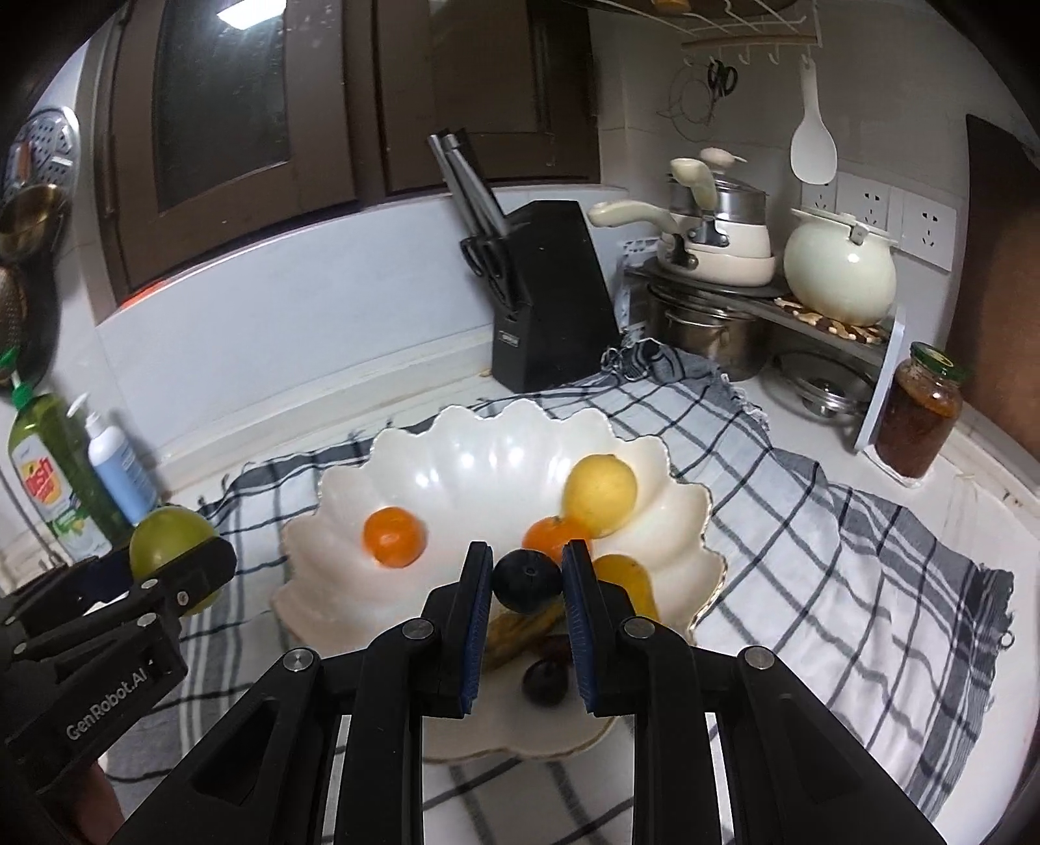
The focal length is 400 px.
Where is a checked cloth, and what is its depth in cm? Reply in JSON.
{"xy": [812, 553], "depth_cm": 26.7}
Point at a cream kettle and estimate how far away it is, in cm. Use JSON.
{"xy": [838, 266], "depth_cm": 31.3}
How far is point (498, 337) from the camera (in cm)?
50.2
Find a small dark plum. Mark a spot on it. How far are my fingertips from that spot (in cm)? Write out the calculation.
Where the fingertips would meet: at (528, 558), depth ~ 12.9 cm
Small dark plum: at (525, 580), depth ~ 11.3 cm
Ahead = object depth - fingertip depth = 11.3 - 12.9 = -1.6 cm
Right of the fingertips ~ -0.1 cm
Down from the fingertips ~ 0.2 cm
Distance = sqrt(ahead**2 + right**2 + down**2) = sqrt((-1.6)**2 + (-0.1)**2 + 0.2**2) = 1.6 cm
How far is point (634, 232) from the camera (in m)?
0.515
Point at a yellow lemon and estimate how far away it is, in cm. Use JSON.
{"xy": [598, 495], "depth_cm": 27.0}
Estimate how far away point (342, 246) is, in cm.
38.9
